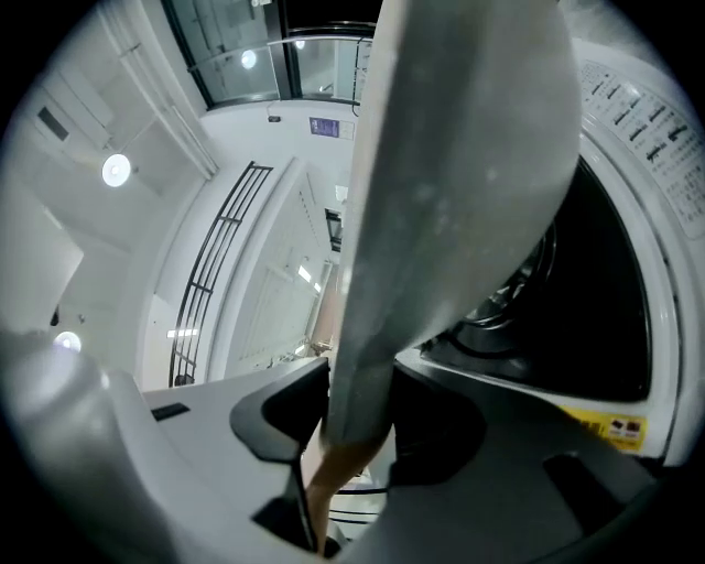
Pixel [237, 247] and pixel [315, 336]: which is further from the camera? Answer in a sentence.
Pixel [315, 336] is further.
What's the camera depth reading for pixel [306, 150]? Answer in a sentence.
I'd estimate 238 cm.
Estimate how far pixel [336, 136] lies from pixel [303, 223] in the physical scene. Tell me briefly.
Estimated: 258 cm.
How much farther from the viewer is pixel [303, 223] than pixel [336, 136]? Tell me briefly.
Around 225 cm, I think.
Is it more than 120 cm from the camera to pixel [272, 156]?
yes
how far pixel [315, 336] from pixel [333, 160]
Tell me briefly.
~555 cm
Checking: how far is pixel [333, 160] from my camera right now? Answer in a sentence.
I'd estimate 250 cm.
